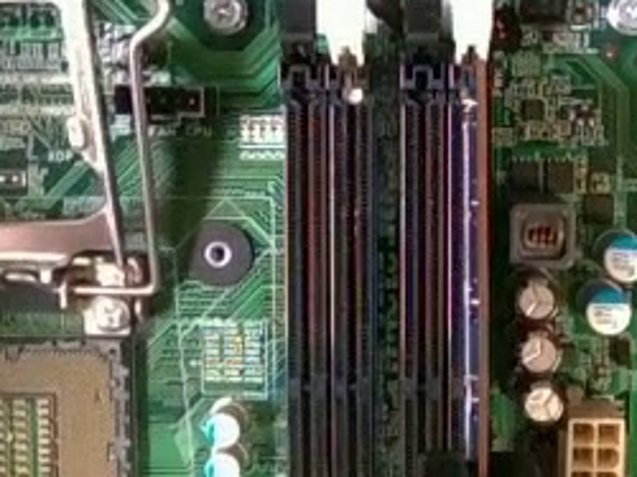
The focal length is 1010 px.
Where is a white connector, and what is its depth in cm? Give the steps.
Location: (592, 473)
Edges: (556, 466), (625, 466)
Size in pixels = 625 - 556 = 69 px
Real size ≈ 1.2 cm
Depth = focal length · real size / size in pixels = 1010 · 1.2 / 69 = 17.6 cm
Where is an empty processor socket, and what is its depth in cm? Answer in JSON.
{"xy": [14, 440], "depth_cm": 18.6}
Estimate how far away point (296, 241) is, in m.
0.17
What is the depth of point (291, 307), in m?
0.18
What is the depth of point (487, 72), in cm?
16.9
